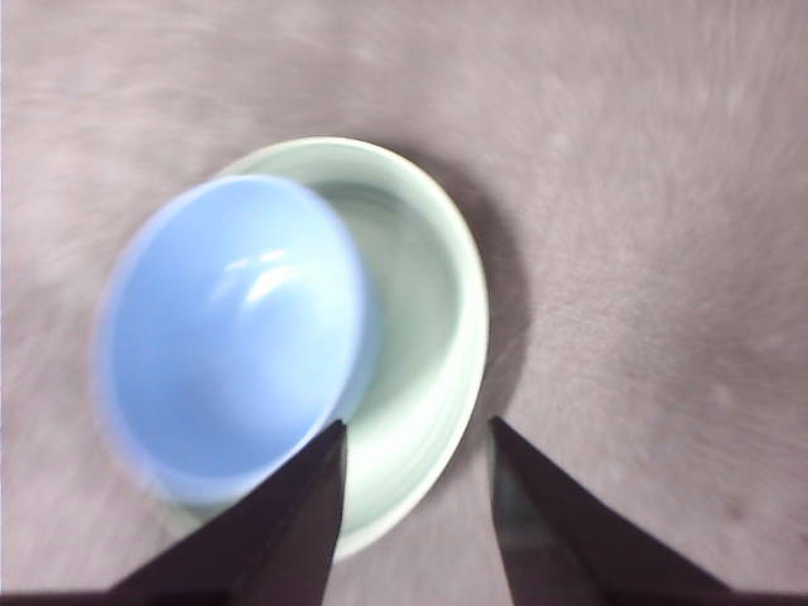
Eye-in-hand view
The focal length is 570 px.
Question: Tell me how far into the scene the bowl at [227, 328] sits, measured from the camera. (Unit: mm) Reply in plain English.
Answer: 291 mm from the camera.

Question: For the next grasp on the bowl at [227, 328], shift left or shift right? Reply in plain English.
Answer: Left, judging by the image.

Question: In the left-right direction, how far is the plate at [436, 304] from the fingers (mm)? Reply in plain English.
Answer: Should be 9 mm to the right.

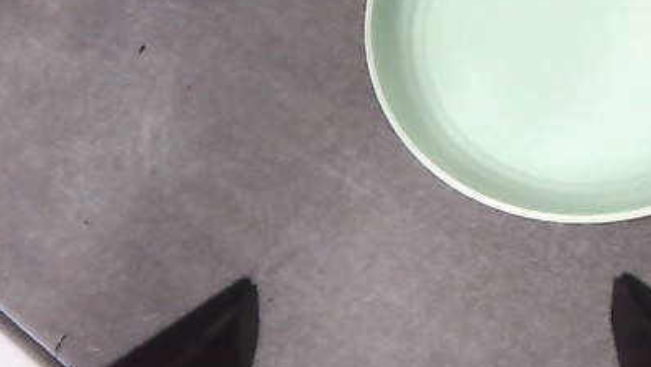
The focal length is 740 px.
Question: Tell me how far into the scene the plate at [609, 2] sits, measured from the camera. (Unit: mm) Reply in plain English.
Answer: 340 mm from the camera.

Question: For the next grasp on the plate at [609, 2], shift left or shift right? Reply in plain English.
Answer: Right, judging by the image.

